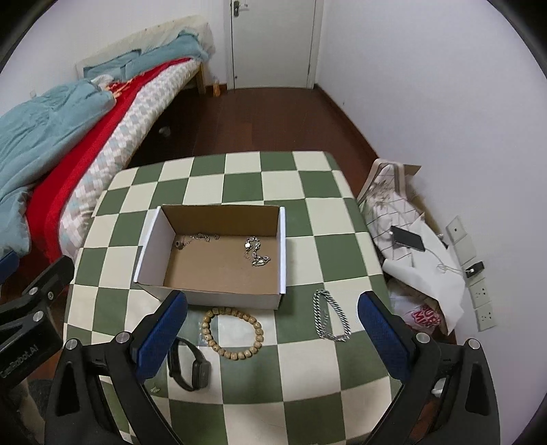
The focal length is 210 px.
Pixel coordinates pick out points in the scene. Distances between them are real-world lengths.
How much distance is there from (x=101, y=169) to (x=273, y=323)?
23.44 inches

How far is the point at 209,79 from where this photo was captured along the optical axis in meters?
1.69

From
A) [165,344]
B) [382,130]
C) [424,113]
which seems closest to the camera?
[165,344]

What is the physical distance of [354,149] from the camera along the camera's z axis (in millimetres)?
1264

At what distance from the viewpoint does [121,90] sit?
0.89 m

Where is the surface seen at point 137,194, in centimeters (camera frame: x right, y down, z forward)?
(-28.7, -8.1, 37.9)

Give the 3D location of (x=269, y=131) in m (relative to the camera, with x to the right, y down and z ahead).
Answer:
(-0.021, -0.686, 1.317)

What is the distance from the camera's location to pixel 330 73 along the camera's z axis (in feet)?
4.84

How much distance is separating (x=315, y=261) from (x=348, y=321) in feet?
0.34

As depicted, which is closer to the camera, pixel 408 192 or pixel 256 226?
pixel 256 226

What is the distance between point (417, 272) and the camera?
1.709 ft

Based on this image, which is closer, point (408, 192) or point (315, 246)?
point (315, 246)

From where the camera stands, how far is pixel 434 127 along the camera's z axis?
1.978ft

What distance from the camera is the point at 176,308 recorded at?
0.303 ft

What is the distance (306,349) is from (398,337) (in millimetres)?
208

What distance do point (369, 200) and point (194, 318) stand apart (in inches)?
26.93

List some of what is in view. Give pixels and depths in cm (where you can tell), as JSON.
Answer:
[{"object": "silver link chain", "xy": [332, 320]}, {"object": "wooden bead bracelet", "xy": [232, 332]}, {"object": "cardboard box", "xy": [219, 270], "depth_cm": 29.8}, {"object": "checkered tabletop", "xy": [239, 171], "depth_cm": 41.7}, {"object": "black watch", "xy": [191, 368]}]

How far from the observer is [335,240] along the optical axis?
0.34 metres
